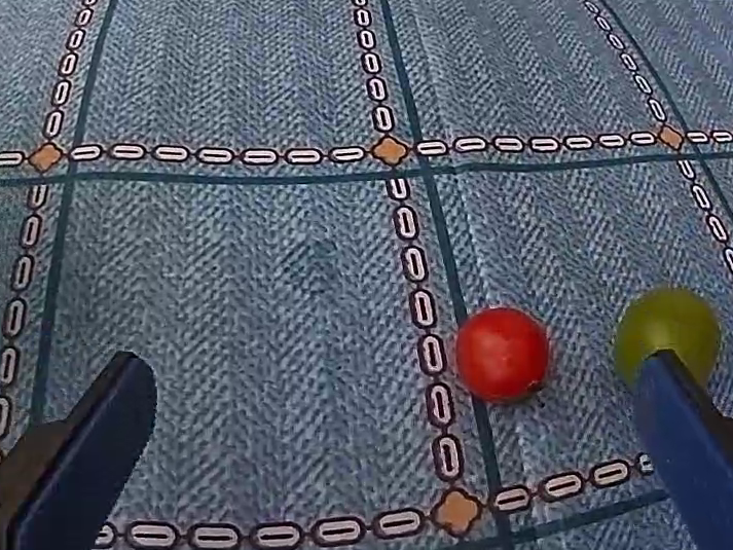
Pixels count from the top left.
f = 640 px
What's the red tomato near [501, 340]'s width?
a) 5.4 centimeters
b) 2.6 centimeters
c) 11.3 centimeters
b)
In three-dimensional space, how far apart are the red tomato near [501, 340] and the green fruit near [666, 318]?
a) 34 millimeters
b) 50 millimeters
b)
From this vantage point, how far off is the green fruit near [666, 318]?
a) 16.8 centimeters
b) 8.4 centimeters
a)
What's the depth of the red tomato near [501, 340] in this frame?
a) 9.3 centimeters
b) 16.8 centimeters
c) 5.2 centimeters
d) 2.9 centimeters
b)
